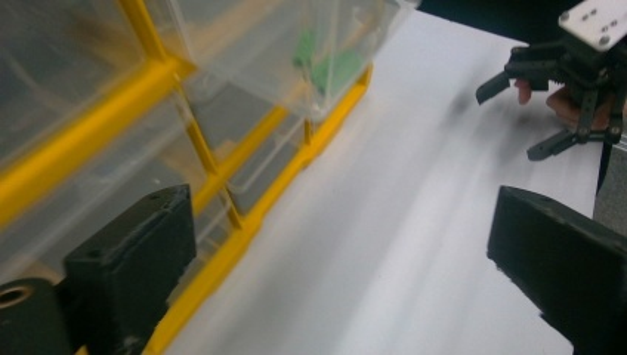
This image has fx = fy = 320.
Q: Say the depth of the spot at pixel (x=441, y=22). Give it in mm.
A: 546 millimeters.
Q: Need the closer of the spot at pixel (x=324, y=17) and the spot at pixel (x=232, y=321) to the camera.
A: The spot at pixel (x=324, y=17).
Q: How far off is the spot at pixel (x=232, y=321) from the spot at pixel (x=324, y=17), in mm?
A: 271 millimeters.
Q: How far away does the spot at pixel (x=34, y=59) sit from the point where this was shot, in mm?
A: 106 millimeters.
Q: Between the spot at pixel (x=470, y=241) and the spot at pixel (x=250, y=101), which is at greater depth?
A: The spot at pixel (x=470, y=241).
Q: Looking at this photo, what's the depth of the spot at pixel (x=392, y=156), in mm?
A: 392 millimeters.
